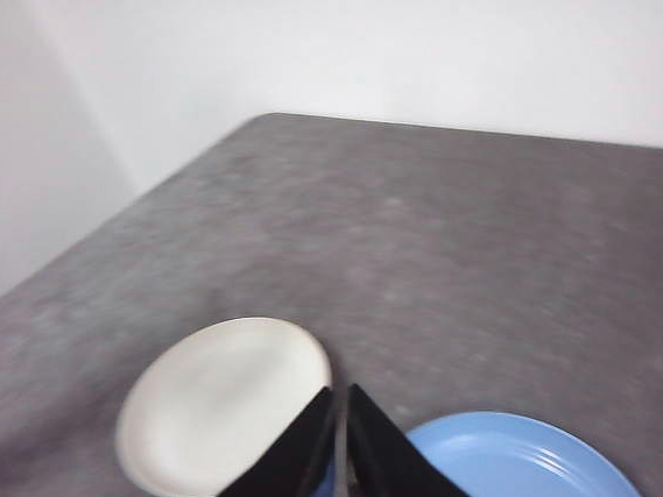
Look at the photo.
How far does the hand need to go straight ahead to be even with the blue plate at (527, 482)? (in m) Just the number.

0.206

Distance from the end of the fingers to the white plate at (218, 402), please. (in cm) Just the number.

41.6

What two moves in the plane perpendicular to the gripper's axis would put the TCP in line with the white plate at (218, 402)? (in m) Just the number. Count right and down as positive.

(-0.116, 0.226)

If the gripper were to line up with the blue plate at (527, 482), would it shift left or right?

right

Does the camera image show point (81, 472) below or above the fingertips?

below

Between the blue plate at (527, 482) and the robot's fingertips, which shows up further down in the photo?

the blue plate at (527, 482)

